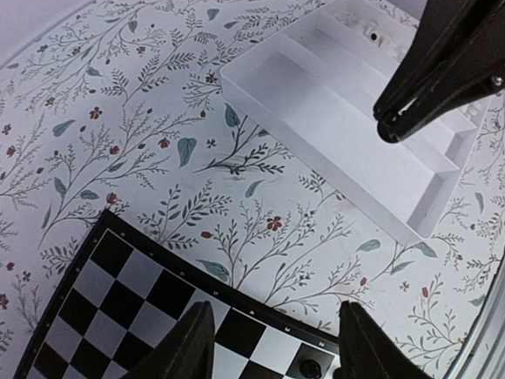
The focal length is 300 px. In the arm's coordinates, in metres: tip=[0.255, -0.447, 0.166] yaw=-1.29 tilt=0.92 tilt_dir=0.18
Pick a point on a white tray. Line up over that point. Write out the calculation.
White tray: pixel (310, 83)
Where the gripper would land: (254, 309)
Gap right in the image ≈ 0.058 m
Gap up in the image ≈ 0.244 m
Image right, in the arm's axes = (cos(yaw), sin(yaw)) = (cos(-1.29), sin(-1.29)) = (0.277, -0.961)
Image up, in the arm's axes = (-sin(yaw), cos(yaw)) = (0.961, 0.277)
Move = gap right × image right + gap up × image up = 0.058 × (0.277, -0.961) + 0.244 × (0.961, 0.277) = (0.251, 0.012) m
Target = tip + move = (0.255, -0.447) + (0.251, 0.012) = (0.506, -0.435) m
Length of the move = √(0.251² + 0.012²) = 0.251 m
Lined up already (within 0.02 m)? 0.251 ≥ 0.02, so no
